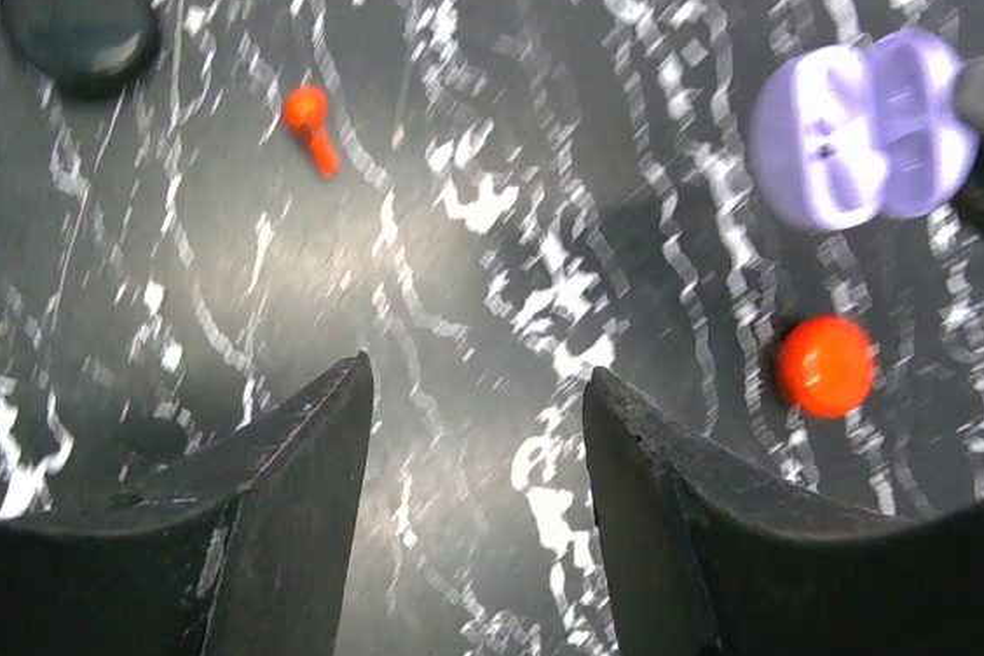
In the photo, the black puck is found to the left of the gripper.
Aligning the TCP with the purple charging case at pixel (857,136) requires a shift to the right.
Only counting the approach direction, the black puck is forward of the fingertip plane by 13.1 centimeters.
